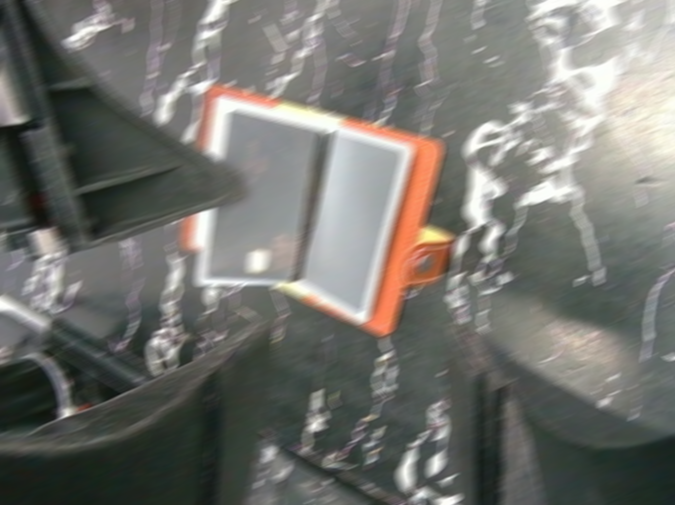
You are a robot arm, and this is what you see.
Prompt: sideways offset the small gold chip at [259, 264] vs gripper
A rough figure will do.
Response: left by 6 centimetres

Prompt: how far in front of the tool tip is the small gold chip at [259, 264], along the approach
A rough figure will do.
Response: approx. 10 centimetres

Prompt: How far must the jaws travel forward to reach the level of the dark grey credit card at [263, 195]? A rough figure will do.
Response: approx. 12 centimetres

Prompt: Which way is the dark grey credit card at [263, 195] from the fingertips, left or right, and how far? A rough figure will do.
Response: left by 5 centimetres

